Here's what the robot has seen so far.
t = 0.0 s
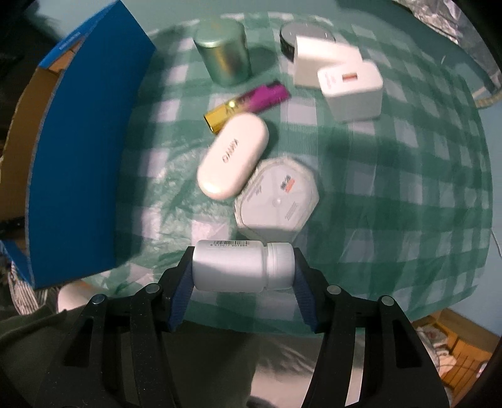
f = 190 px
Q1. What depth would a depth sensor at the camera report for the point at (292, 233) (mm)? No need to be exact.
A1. about 133 millimetres

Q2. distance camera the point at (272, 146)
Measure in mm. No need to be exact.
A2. about 158 millimetres

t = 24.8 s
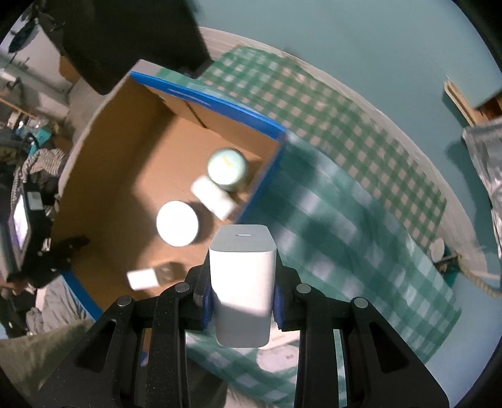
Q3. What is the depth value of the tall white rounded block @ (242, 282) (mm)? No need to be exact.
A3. about 75 millimetres

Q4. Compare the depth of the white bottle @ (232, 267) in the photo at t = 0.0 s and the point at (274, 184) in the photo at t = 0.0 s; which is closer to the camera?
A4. the white bottle @ (232, 267) in the photo at t = 0.0 s

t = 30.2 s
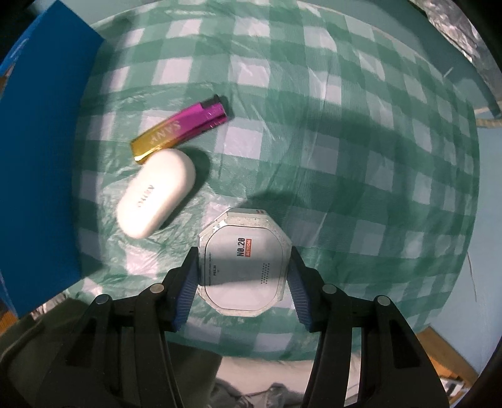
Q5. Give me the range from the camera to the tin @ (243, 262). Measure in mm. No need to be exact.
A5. about 98 millimetres

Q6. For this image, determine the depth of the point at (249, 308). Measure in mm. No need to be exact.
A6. about 102 millimetres

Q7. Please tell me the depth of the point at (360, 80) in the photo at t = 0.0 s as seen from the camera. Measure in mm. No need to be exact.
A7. about 98 millimetres

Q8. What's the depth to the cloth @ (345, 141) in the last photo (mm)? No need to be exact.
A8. about 136 millimetres

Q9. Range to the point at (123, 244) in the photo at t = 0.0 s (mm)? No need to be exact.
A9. about 170 millimetres

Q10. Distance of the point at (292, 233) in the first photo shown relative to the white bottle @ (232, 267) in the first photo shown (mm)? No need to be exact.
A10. about 55 millimetres

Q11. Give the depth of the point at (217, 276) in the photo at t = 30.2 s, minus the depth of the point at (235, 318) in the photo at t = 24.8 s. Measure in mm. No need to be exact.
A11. 22 millimetres

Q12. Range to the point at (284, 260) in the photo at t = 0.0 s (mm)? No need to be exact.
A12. about 103 millimetres

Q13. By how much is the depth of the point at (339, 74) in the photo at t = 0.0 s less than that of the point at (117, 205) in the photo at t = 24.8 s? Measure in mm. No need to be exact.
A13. 178 millimetres

